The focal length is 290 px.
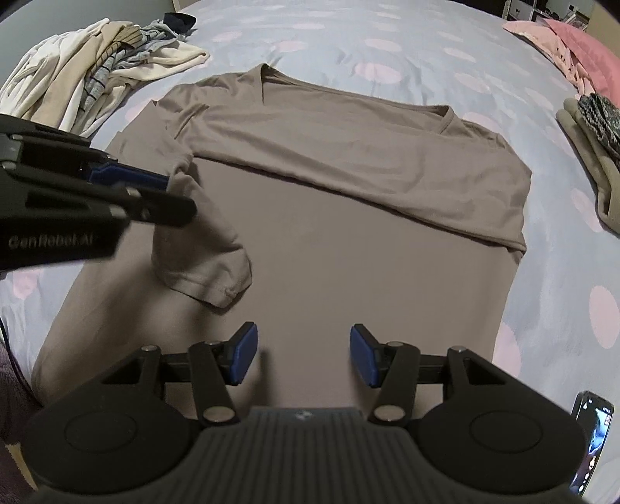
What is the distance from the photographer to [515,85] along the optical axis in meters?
0.385

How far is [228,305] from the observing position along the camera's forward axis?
0.211 metres

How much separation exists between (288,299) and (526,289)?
0.210 metres

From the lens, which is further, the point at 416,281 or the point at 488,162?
the point at 488,162

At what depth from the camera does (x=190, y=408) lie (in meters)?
0.164

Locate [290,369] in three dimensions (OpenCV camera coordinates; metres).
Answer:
(-0.010, 0.074, 0.188)

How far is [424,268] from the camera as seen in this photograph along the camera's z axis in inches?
8.40

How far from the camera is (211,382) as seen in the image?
72mm

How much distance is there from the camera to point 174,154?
265mm

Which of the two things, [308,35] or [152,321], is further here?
[308,35]

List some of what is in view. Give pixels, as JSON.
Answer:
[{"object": "phone", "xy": [593, 438]}]

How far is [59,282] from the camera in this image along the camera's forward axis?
0.761ft

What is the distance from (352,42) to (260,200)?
42.1 centimetres

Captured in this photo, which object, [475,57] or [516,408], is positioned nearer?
[516,408]

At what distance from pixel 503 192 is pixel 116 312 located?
0.378m

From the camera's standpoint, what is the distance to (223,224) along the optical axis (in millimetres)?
202

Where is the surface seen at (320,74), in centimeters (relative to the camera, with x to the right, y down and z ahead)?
(2.3, -27.1, 36.1)

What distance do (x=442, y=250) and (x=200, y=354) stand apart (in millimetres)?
201
